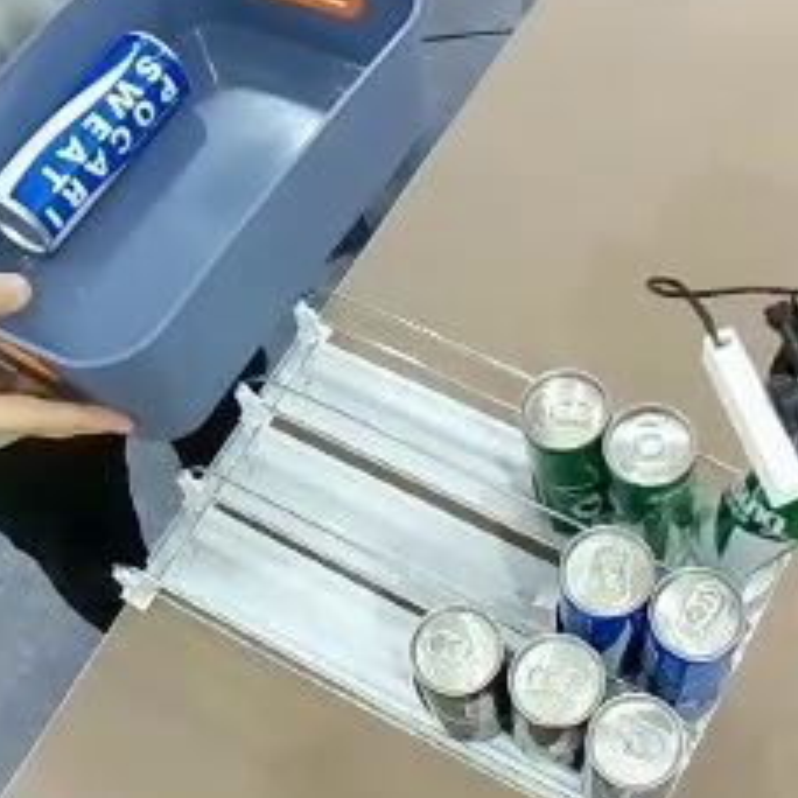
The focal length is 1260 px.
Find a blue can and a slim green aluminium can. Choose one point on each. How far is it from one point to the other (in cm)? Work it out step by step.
Blue can: pixel (131, 92), depth ≈ 69.0 cm
Slim green aluminium can: pixel (652, 442), depth ≈ 68.2 cm
Difference in the image plane ≈ 35.7 cm
Depth difference = 69.0 - 68.2 = 0.8 cm
Total distance = sqrt(difference in the image plane^2 + depth difference^2) = sqrt(35.7^2 + 0.8^2) = 35.7 cm
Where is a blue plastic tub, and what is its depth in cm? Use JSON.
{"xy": [169, 344], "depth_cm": 60.4}
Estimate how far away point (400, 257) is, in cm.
91.9
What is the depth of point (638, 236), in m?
0.899
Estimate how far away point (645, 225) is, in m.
0.901
